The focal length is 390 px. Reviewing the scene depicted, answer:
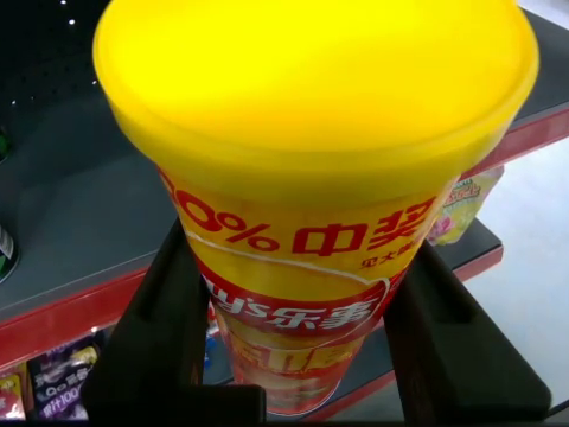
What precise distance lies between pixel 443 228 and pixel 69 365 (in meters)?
0.764

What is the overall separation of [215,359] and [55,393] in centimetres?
27.1

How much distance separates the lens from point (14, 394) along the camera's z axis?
1.935 ft

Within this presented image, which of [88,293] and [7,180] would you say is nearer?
[88,293]

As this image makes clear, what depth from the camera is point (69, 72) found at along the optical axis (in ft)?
1.535

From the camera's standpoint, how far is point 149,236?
0.340m

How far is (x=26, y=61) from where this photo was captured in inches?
17.23

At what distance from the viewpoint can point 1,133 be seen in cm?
40.6

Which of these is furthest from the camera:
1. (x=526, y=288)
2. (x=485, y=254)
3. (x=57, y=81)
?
(x=526, y=288)

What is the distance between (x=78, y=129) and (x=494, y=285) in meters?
1.398

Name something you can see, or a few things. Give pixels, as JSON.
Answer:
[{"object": "yellow lid", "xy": [315, 107]}]

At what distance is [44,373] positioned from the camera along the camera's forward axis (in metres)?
0.637

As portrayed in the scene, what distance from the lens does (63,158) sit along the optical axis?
41.1cm

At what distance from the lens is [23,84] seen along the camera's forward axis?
1.484ft

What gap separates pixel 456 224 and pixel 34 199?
76.4cm

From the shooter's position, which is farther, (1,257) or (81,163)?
(81,163)

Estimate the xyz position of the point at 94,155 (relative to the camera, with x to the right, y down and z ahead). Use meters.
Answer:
(-0.211, -0.063, 0.414)

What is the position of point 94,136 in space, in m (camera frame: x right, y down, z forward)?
(-0.221, -0.089, 0.435)
